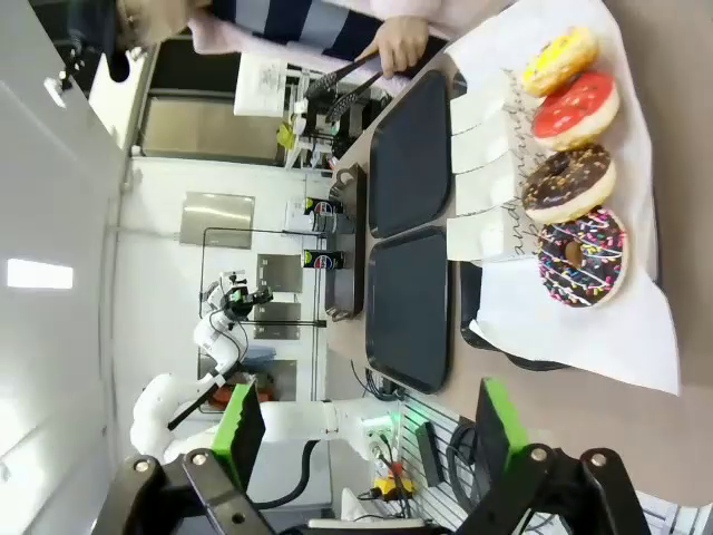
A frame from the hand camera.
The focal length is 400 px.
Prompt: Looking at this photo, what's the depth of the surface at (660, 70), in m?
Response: Somewhere near 0.248 meters.

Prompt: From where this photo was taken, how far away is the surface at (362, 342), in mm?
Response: It's roughly 921 millimeters from the lens.

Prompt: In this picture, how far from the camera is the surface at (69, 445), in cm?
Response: I'd say 206.5 centimeters.

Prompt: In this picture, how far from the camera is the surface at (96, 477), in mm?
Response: Maybe 2387 millimeters.

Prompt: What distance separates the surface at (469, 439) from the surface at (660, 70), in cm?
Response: The distance is about 67.4 centimeters.

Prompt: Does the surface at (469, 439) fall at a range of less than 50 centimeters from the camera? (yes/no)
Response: No

